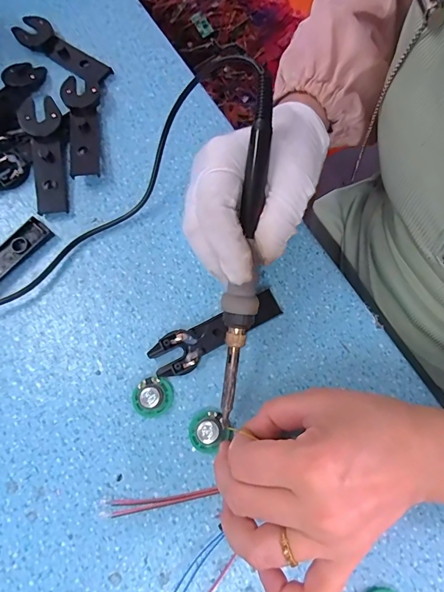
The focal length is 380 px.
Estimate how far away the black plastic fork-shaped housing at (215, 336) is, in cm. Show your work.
Endpoints: (156, 372), (281, 309)
Real span ~ 9.6 cm
Apparent span = sqrt((281 - 156)**2 + (372 - 309)**2) = 140 px
Distance from the camera = focal length * real span / apparent span = 380 * 9.6 / 140 = 26.1 cm
